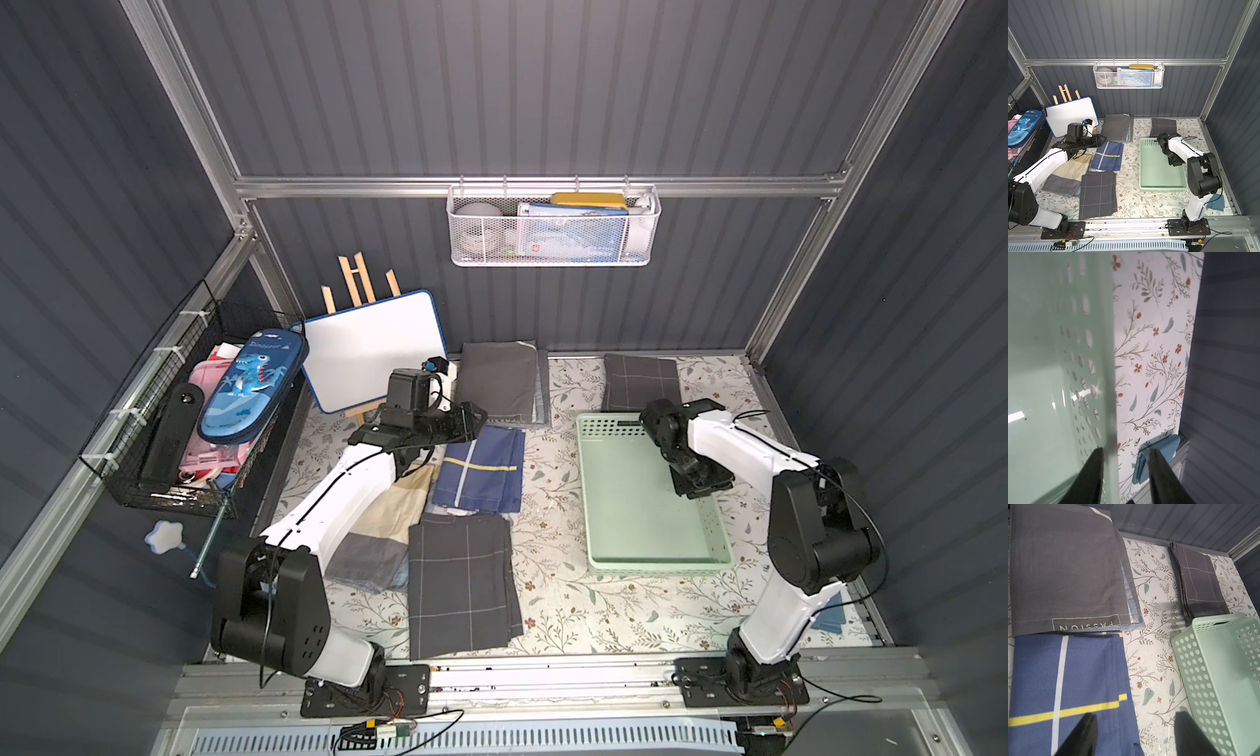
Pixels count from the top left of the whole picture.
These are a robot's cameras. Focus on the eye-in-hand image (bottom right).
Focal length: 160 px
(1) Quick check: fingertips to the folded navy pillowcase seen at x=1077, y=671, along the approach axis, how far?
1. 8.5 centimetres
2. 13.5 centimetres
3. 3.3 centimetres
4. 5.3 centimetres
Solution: 2
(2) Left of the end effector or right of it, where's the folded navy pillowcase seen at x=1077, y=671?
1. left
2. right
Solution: 1
